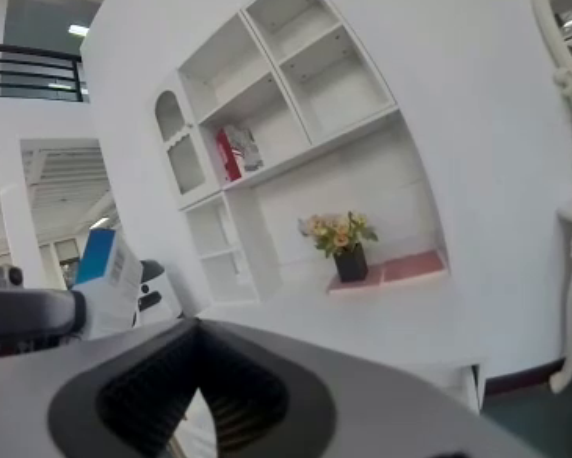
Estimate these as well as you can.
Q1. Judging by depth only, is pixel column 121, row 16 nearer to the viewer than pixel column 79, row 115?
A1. yes

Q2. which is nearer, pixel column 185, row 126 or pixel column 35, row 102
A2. pixel column 185, row 126

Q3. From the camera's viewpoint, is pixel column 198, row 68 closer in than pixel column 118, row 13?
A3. yes

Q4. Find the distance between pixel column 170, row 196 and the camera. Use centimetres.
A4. 140 cm

